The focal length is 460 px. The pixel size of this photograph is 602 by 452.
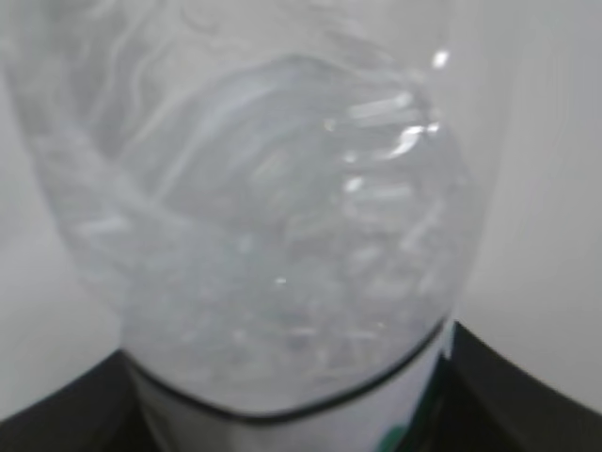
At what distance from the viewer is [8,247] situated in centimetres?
26.6

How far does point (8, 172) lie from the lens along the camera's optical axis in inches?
11.62

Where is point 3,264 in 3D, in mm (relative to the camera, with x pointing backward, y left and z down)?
(-259, 167, 31)

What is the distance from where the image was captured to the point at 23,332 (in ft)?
0.800

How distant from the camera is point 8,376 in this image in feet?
0.748

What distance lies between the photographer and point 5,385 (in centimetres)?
22.4

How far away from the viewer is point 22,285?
0.258m

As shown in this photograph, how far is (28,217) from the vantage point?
11.23 inches

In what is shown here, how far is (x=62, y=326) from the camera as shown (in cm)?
25.9

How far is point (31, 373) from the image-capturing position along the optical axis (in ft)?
0.770
